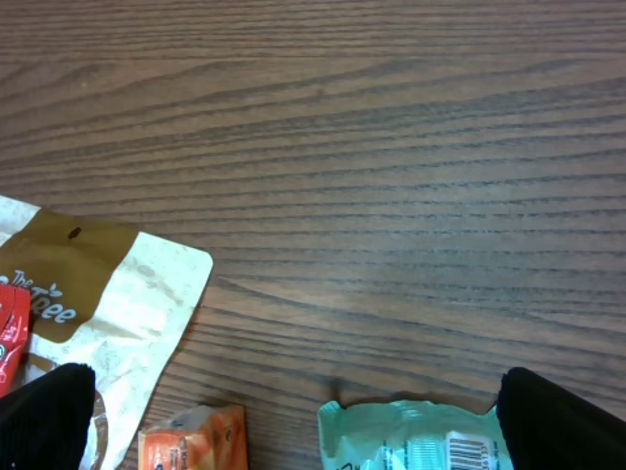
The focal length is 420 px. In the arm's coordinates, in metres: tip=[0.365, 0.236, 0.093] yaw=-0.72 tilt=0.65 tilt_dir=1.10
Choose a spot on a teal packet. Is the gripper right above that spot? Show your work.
Teal packet: at (404, 435)
Where the gripper would land: (339, 353)
Offset right in the picture ≈ 0.026 m
Offset up in the picture ≈ -0.029 m
Picture right, in the arm's axes = (cos(yaw), sin(yaw)) = (cos(-0.72), sin(-0.72)) = (0.752, -0.659)
Picture up, in the arm's axes = (-sin(yaw), cos(yaw)) = (0.659, 0.752)
Move = offset right · picture right + offset up · picture up = 0.026 · (0.752, -0.659) + (-0.029) · (0.659, 0.752) = (0.000, -0.039) m
New position = tip + move = (0.365, 0.236) + (0.000, -0.039) = (0.365, 0.197) m
Length of the move = √(0.000² + (-0.039)²) = 0.039 m
Lined up (within 0.02 m)? 0.039 ≥ 0.02, so no
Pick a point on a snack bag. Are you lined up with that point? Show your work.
Snack bag: at (200, 443)
Where the gripper would land: (339, 353)
Offset right in the picture ≈ -0.047 m
Offset up in the picture ≈ -0.029 m
Picture right, in the arm's axes = (cos(yaw), sin(yaw)) = (cos(-0.72), sin(-0.72)) = (0.752, -0.659)
Picture up, in the arm's axes = (-sin(yaw), cos(yaw)) = (0.659, 0.752)
Move = offset right · picture right + offset up · picture up = -0.047 · (0.752, -0.659) + (-0.029) · (0.659, 0.752) = (-0.054, 0.009) m
New position = tip + move = (0.365, 0.236) + (-0.054, 0.009) = (0.311, 0.245) m
Length of the move = √((-0.054)² + 0.009²) = 0.055 m
Lined up (within 0.02 m)? 0.055 ≥ 0.02, so no
